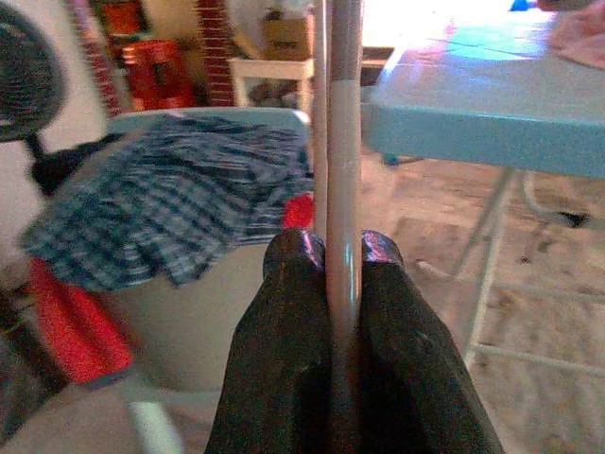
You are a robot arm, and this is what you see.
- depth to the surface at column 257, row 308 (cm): 6.6
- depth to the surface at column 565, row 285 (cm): 111.6
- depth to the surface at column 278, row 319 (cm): 6.2
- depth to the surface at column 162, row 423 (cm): 72.5
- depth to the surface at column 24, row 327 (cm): 84.9
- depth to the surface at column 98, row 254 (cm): 36.0
